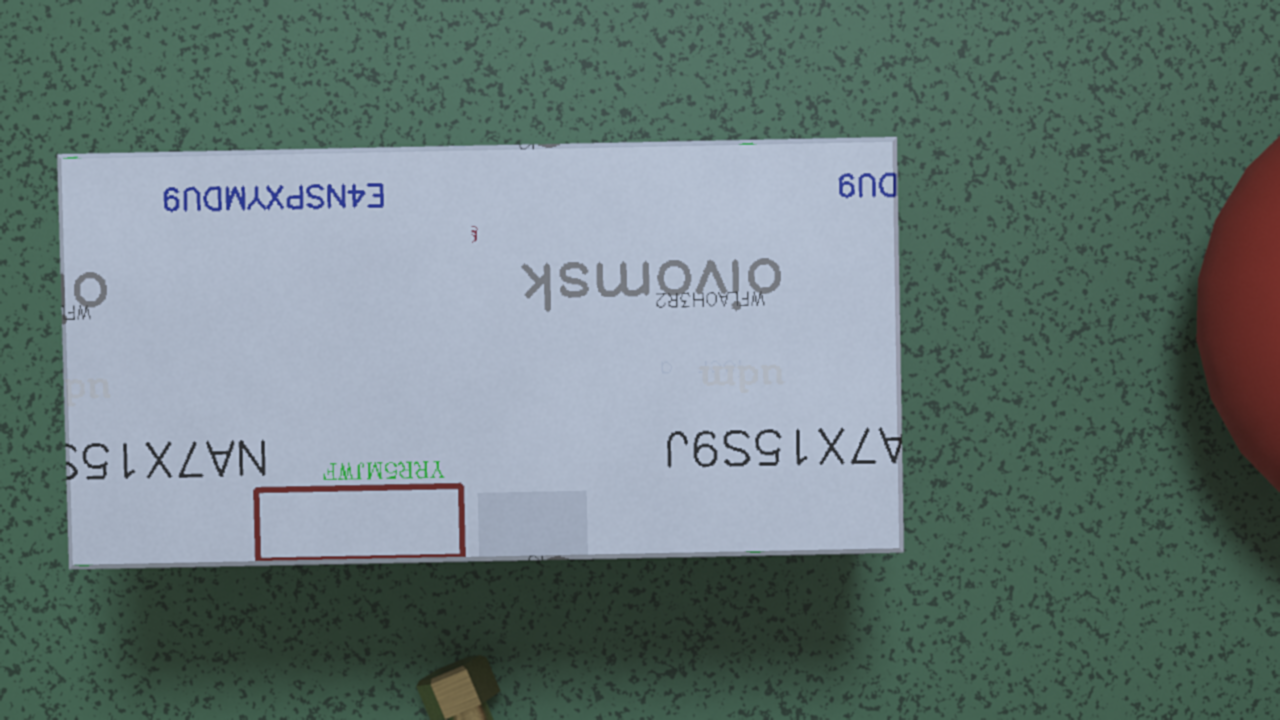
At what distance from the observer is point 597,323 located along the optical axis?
38.8cm

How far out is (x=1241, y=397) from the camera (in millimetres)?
418

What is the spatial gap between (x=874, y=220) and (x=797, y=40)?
0.285 feet

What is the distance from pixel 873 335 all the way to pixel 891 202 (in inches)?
0.83

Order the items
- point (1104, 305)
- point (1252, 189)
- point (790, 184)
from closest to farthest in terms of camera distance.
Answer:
point (790, 184)
point (1252, 189)
point (1104, 305)

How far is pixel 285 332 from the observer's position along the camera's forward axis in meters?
0.39

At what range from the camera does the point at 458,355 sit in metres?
0.39

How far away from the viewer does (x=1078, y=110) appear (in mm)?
466

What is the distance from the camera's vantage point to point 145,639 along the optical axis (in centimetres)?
47.0

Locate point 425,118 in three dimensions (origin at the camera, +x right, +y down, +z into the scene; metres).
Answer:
(-0.041, -0.046, 0.466)

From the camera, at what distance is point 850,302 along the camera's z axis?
38.8 centimetres

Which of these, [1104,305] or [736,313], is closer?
[736,313]

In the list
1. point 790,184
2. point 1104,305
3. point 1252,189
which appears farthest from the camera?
point 1104,305

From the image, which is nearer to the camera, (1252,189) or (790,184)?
(790,184)

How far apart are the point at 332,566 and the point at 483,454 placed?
90 millimetres

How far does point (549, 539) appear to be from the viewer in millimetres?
390

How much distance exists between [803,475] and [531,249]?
5.6 cm

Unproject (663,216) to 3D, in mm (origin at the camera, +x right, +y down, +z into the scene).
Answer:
(4, -23, 388)

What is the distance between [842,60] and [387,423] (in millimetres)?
128

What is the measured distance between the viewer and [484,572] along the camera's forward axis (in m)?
0.47

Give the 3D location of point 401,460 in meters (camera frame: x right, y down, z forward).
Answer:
(-0.038, 0.016, 0.389)

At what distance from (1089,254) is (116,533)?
19.1 cm
